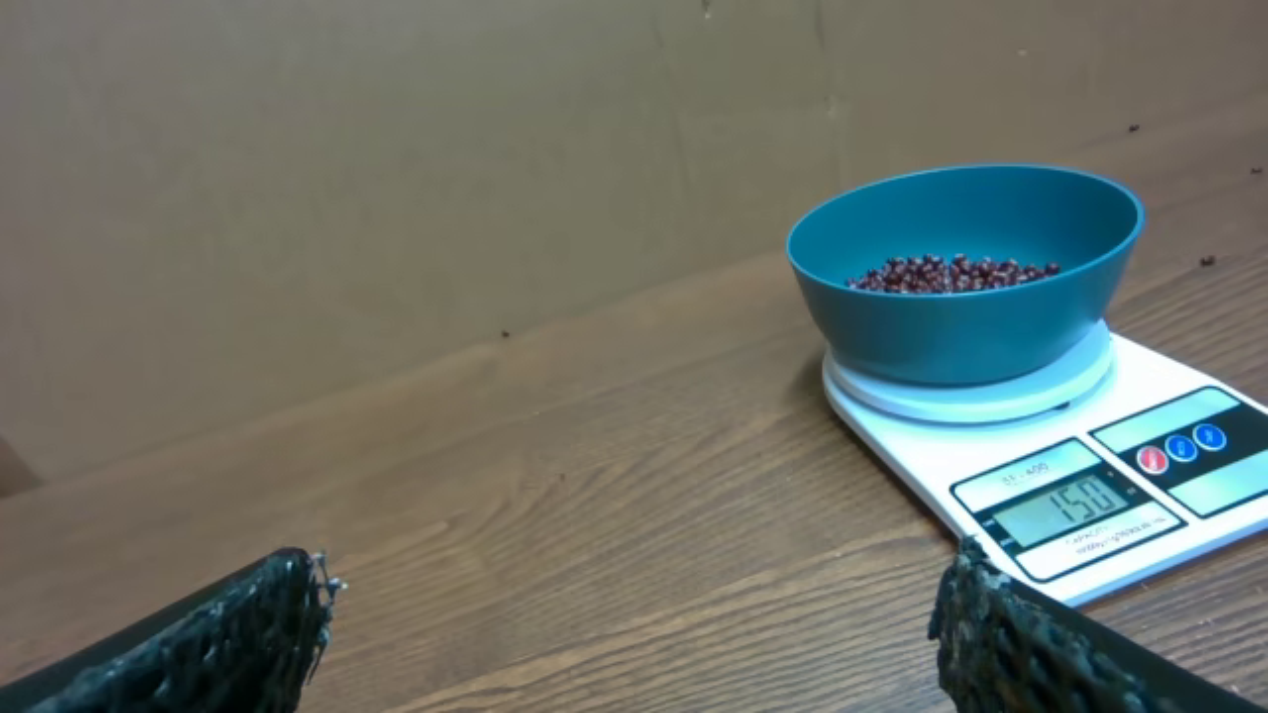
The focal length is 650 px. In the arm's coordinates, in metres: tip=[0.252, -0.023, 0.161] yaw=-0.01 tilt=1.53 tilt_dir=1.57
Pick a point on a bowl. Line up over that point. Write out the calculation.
Bowl: pixel (1033, 214)
Going straight down, the gripper lands: below the picture
Gap right in the picture ≈ 0.218 m
Gap up in the picture ≈ 0.300 m
Picture right, in the arm's axes = (cos(yaw), sin(yaw)) = (cos(-0.01), sin(-0.01)) = (1.000, -0.010)
Picture up, in the arm's axes = (-sin(yaw), cos(yaw)) = (0.010, 1.000)
Move = gap right · picture right + gap up · picture up = 0.218 · (1.000, -0.010) + 0.300 · (0.010, 1.000) = (0.221, 0.298) m
New position = tip + move = (0.252, -0.023) + (0.221, 0.298) = (0.473, 0.275) m
Length of the move = √(0.221² + 0.298²) = 0.371 m
Lined up already (within 0.02 m)? 0.371 ≥ 0.02, so no
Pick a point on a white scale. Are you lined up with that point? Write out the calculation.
White scale: pixel (1090, 464)
Going straight down, the gripper lands: below the picture
Gap right in the picture ≈ 0.170 m
Gap up in the picture ≈ 0.157 m
Picture right, in the arm's axes = (cos(yaw), sin(yaw)) = (cos(-0.01), sin(-0.01)) = (1.000, -0.010)
Picture up, in the arm's axes = (-sin(yaw), cos(yaw)) = (0.010, 1.000)
Move = gap right · picture right + gap up · picture up = 0.170 · (1.000, -0.010) + 0.157 · (0.010, 1.000) = (0.172, 0.155) m
New position = tip + move = (0.252, -0.023) + (0.172, 0.155) = (0.424, 0.132) m
Length of the move = √(0.172² + 0.155²) = 0.232 m
Lined up (within 0.02 m)? 0.232 ≥ 0.02, so no
